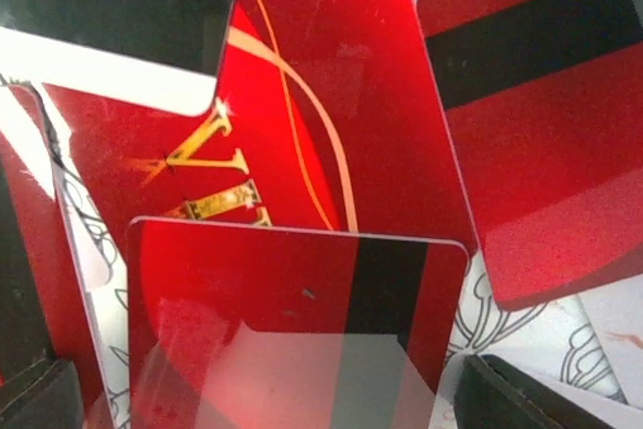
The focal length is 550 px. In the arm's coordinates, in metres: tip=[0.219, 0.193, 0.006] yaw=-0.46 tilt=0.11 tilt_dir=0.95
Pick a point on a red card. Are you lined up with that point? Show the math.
Red card: pixel (289, 353)
Where the gripper would land: (274, 383)
Error right in the picture ≈ 0.003 m
Error up in the picture ≈ 0.006 m
Picture right, in the arm's axes = (cos(yaw), sin(yaw)) = (cos(-0.46), sin(-0.46)) = (0.896, -0.444)
Picture up, in the arm's axes = (-sin(yaw), cos(yaw)) = (0.444, 0.896)
Move = error right × picture right + error up × picture up = 0.003 × (0.896, -0.444) + 0.006 × (0.444, 0.896) = (0.005, 0.004) m
New position = tip + move = (0.219, 0.193) + (0.005, 0.004) = (0.224, 0.197) m
Distance to move = √(0.005² + 0.004²) = 0.006 m
Lined up (within 0.02 m)? 0.006 < 0.02, so yes
